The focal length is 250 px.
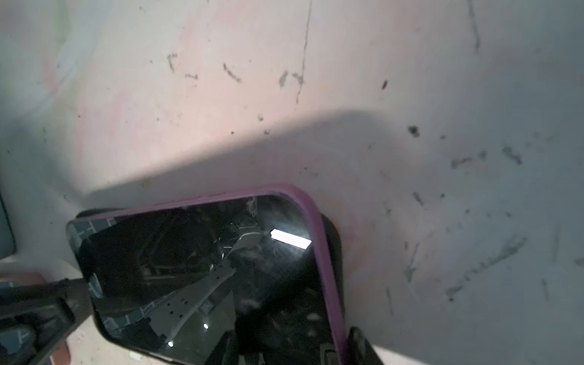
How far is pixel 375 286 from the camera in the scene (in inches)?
3.67

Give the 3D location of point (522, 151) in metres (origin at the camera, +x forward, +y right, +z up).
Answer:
(0.073, 0.064, 0.008)

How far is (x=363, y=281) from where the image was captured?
94 millimetres

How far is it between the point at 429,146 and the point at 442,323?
0.186ft

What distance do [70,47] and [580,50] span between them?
0.20 metres

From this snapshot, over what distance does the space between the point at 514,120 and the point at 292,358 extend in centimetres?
9.5

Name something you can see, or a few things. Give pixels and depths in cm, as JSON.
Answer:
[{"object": "purple-edged phone", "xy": [194, 274], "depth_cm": 9.5}]

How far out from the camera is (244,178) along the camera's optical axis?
0.349ft

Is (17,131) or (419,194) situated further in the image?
(17,131)

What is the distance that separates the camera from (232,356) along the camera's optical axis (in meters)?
0.08

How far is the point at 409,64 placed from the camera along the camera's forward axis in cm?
8.0

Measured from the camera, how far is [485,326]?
3.22 inches

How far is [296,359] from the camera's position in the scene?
0.273 feet

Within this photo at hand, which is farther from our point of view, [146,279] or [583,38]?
[146,279]

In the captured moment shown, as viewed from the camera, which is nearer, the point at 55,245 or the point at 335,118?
the point at 335,118

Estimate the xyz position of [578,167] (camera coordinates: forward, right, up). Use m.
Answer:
(0.069, 0.076, 0.004)

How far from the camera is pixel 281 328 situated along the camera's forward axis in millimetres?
83

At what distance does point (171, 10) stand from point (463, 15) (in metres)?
0.10
